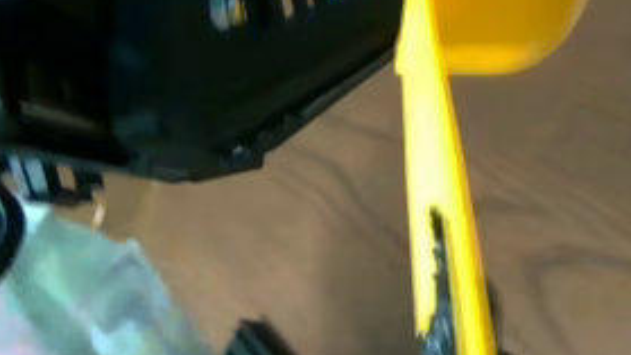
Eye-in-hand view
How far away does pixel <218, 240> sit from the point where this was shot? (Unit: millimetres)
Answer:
Around 776 mm.
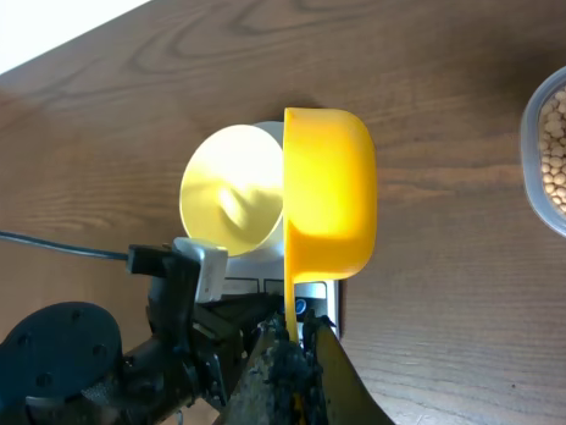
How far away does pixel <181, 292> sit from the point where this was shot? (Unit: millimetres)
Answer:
Around 284 mm.
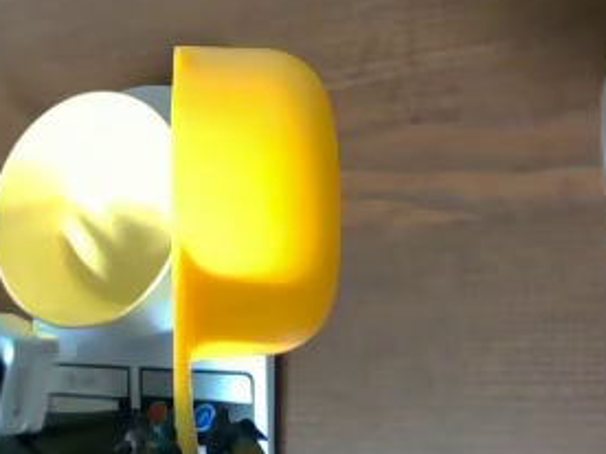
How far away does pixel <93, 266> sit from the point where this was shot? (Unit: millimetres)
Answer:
Around 381 mm.
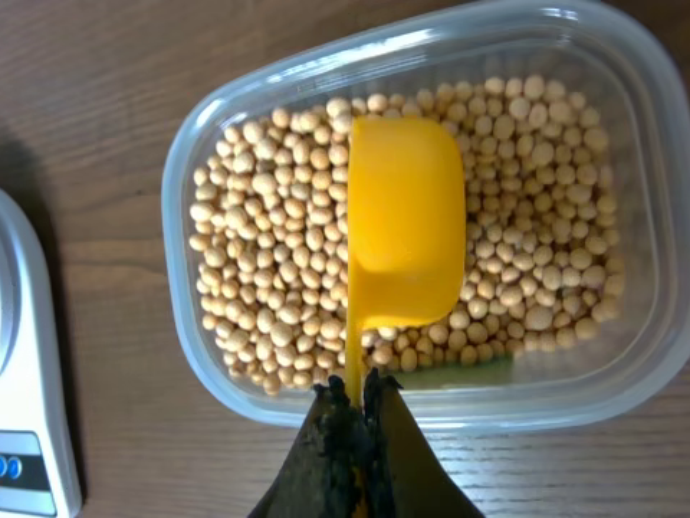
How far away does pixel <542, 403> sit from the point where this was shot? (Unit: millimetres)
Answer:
Around 127 mm.
